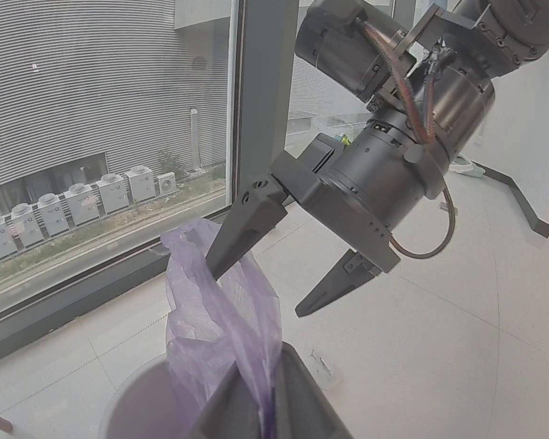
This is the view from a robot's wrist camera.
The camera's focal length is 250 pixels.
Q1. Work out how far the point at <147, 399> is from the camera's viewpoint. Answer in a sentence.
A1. The point at <147, 399> lies at roughly 237 mm from the camera.

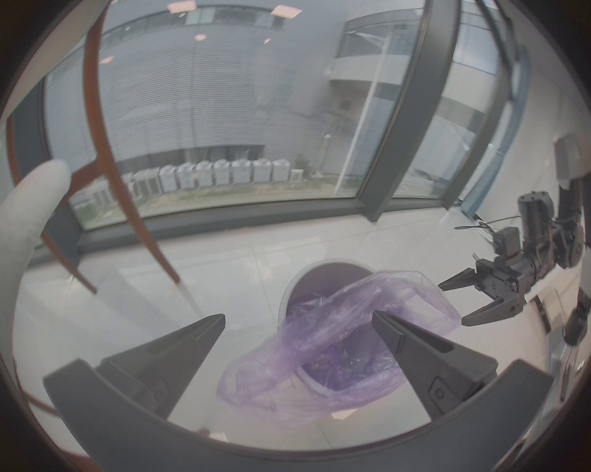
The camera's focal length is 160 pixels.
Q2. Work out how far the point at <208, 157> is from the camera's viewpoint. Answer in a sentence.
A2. The point at <208, 157> lies at roughly 473 mm from the camera.

